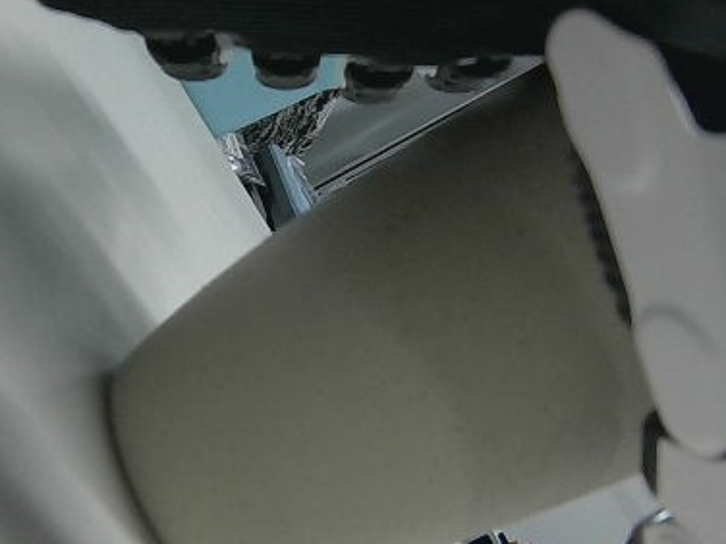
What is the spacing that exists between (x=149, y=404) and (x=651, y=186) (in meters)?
0.102

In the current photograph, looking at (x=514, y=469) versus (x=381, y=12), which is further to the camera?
(x=514, y=469)

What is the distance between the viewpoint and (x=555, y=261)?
0.122 metres

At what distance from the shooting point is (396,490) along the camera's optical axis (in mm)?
138

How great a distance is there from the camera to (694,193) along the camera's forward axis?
3.03 inches

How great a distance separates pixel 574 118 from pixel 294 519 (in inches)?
3.44

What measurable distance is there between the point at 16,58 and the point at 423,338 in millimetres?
155

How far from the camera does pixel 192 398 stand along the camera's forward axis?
5.86 inches

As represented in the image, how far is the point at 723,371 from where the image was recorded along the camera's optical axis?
0.083 metres

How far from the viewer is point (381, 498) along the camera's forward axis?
0.457 ft

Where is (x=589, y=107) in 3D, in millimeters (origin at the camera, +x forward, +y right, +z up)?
(82, 20, 15)

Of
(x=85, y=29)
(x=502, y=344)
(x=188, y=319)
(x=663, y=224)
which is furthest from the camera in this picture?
(x=85, y=29)

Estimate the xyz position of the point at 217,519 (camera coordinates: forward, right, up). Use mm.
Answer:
(150, -25, -42)

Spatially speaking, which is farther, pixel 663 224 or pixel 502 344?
pixel 502 344

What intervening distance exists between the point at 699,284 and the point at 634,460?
0.182 feet

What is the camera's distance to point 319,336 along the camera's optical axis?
134 mm

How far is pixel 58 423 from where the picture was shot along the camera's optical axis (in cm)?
14.7
